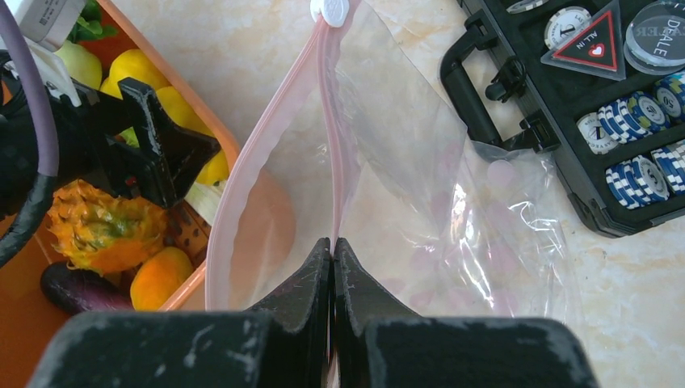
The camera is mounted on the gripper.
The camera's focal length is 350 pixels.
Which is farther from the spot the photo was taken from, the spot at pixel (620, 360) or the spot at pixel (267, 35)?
the spot at pixel (267, 35)
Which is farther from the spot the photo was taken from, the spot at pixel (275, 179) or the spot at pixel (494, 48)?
the spot at pixel (275, 179)
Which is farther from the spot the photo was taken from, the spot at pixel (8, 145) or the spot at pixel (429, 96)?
the spot at pixel (429, 96)
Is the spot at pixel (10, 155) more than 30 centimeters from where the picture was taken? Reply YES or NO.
NO
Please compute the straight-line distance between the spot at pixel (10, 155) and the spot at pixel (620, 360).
47.2 centimeters
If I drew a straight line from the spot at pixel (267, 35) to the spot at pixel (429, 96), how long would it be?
23.6 centimeters
